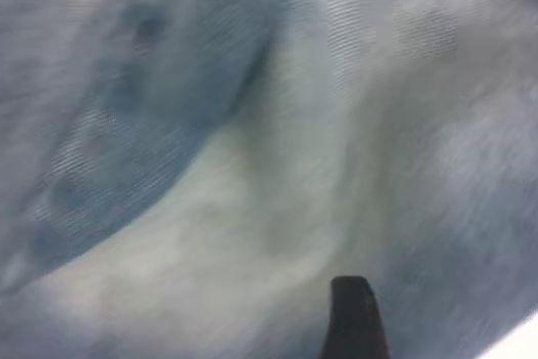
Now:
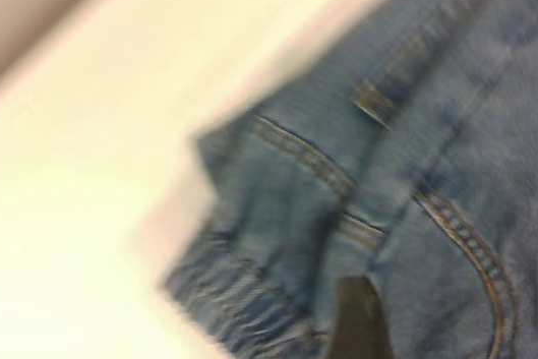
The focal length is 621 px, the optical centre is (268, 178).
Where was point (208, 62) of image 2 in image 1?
out of view
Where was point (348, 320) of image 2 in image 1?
on the gripper
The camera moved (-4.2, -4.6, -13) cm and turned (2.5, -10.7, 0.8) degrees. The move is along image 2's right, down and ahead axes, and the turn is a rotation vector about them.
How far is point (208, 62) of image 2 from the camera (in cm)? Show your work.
In image 1: out of view, so can't triangulate
Depth by eye: about 34.1 cm
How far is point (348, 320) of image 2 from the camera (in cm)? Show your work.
In image 1: it moves with the camera, so can't triangulate
Depth by eye: about 10.6 cm
